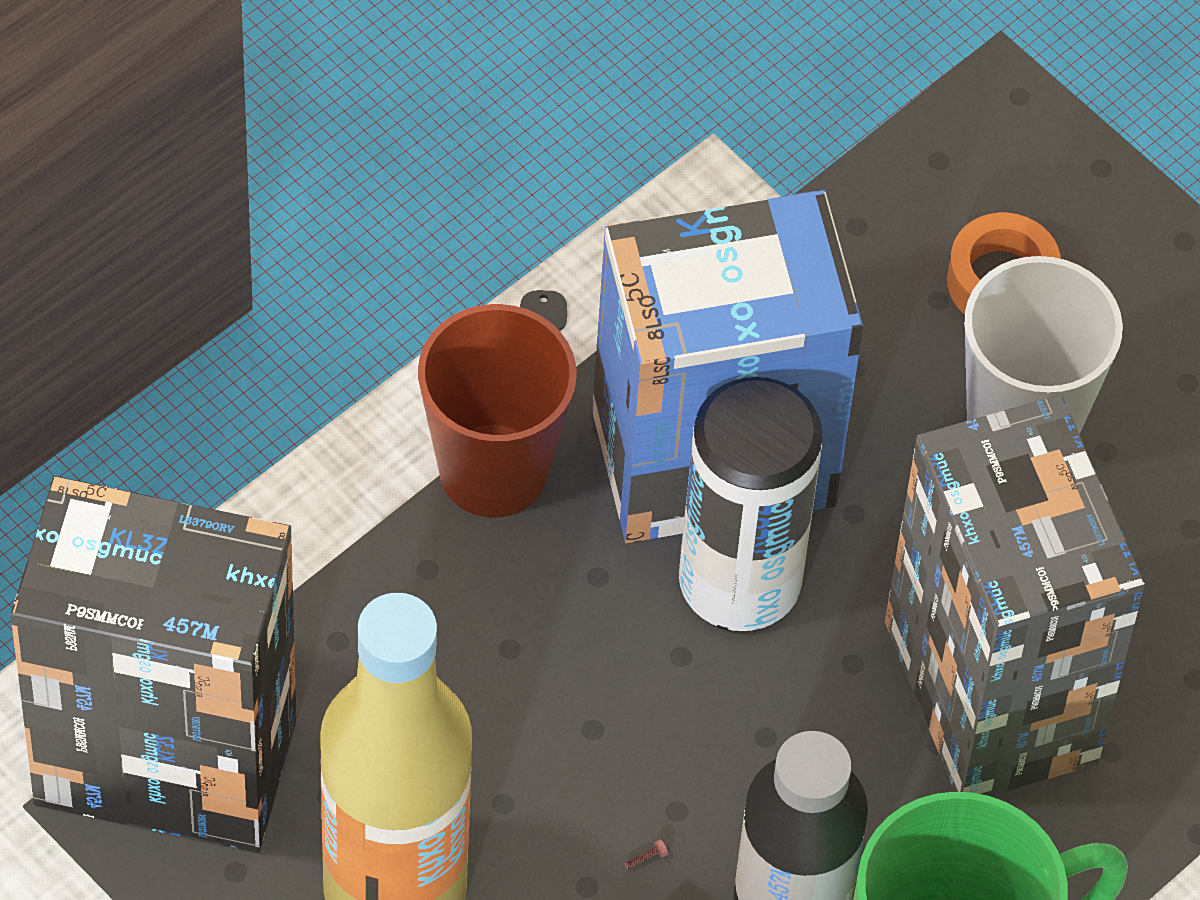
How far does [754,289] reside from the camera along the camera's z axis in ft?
7.488

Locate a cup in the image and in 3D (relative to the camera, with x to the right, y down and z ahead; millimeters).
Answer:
[495,404], at (-45, -20, 2408)

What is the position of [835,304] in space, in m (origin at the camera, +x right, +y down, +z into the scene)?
(0.097, -0.060, 2.280)

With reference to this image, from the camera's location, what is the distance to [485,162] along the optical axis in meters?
3.214

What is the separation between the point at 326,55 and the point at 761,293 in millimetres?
1005

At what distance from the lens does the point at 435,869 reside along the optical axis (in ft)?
7.361

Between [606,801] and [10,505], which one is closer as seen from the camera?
[606,801]

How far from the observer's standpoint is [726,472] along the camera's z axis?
2.265 meters

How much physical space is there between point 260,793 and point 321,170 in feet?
3.201

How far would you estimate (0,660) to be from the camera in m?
3.044

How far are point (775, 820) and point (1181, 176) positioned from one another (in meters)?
1.082

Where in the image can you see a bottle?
[396, 767]

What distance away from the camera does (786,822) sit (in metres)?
2.221

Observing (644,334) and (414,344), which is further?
(414,344)

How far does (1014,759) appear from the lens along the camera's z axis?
2.319m

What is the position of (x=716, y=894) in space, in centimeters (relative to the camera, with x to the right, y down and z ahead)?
(4.9, 18.6, 231.8)

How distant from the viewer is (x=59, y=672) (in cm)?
221.1

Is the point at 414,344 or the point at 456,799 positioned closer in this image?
the point at 456,799

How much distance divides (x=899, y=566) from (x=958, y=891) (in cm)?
13.9
